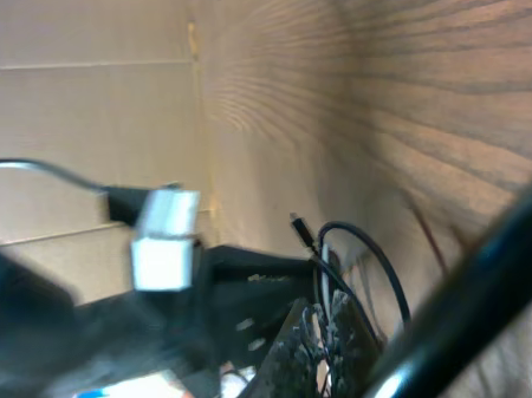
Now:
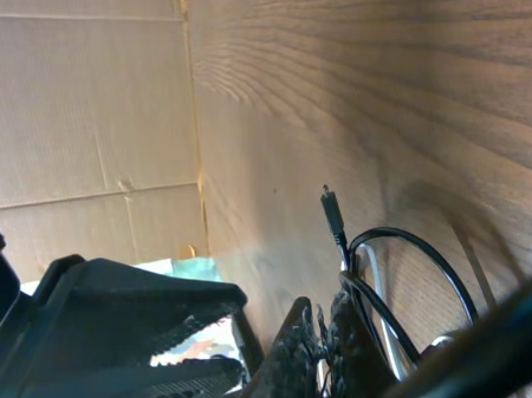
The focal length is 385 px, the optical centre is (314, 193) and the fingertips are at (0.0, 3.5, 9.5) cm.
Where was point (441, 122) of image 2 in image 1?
[386, 132]
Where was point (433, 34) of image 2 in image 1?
[376, 66]
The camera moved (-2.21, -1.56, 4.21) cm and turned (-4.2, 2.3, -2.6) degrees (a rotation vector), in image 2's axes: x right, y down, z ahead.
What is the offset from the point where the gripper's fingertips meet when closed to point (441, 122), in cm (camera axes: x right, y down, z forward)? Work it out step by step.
Match in image 1: (386, 132)
Lens distortion: small
Corrected for the turn = (386, 132) rotated by (4.2, -2.3, 2.6) degrees = (374, 106)
Shift in x = 374 − 441 = -67 px
Pixels from centre = 374 − 314 = 60 px
Depth = (focal length × move right − pixels from centre × move ahead) ÷ shift = (385 × (-2.21) − 60 × 4.21) ÷ (-67) = (-850.85 − 252.6) ÷ (-67) = -1103.45 ÷ (-67) = 16.5 cm
Right of the camera = (x − centre x) × depth ÷ focal length = (441 − 314) × 16.5 ÷ 385 = 5.4 cm
Down from the camera = (y − centre y) × depth ÷ focal length = (122 − 193) × 16.5 ÷ 385 = -3.0 cm
Offset = (right, down, depth) − fingertips = (5.4, -3.0, 16.5) − (0.0, 3.5, 9.5) = (5.4, -6.5, 7.0) cm
Would the fingertips close on that exact spot? no
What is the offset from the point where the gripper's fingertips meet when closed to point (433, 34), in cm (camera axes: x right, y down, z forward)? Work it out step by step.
Match in image 1: (376, 66)
Lens distortion: small
Corrected for the turn = (376, 66) rotated by (4.2, -2.3, 2.6) degrees = (368, 37)
Shift in x = 368 − 433 = -65 px
Pixels from centre = 368 − 314 = 54 px
Depth = (focal length × move right − pixels from centre × move ahead) ÷ shift = (385 × (-2.21) − 54 × 4.21) ÷ (-65) = (-850.85 − 227.34) ÷ (-65) = -1078.19 ÷ (-65) = 16.6 cm
Right of the camera = (x − centre x) × depth ÷ focal length = (433 − 314) × 16.6 ÷ 385 = 5.1 cm
Down from the camera = (y − centre y) × depth ÷ focal length = (34 − 193) × 16.6 ÷ 385 = -6.9 cm
Offset = (right, down, depth) − fingertips = (5.1, -6.9, 16.6) − (0.0, 3.5, 9.5) = (5.1, -10.4, 7.1) cm
Would the fingertips close on that exact spot? no
